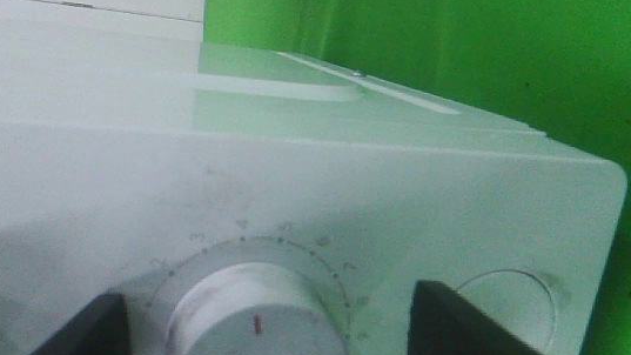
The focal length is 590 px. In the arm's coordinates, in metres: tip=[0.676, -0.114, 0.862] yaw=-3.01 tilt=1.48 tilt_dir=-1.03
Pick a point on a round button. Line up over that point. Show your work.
Round button: pixel (514, 307)
Where the gripper would land: (256, 331)
Gap right in the image ≈ -0.003 m
Gap up in the image ≈ 0.018 m
Image right, in the arm's axes = (cos(yaw), sin(yaw)) = (cos(-3.01), sin(-3.01)) = (-0.991, -0.131)
Image up, in the arm's axes = (-sin(yaw), cos(yaw)) = (0.131, -0.991)
Move = gap right × image right + gap up × image up = -0.003 × (-0.991, -0.131) + 0.018 × (0.131, -0.991) = (0.005, -0.017) m
New position = tip + move = (0.676, -0.114) + (0.005, -0.017) = (0.681, -0.131) m
Distance to move = √(0.005² + (-0.017)²) = 0.018 m
Lined up to begin with (within 0.02 m)? 0.018 < 0.02, so yes
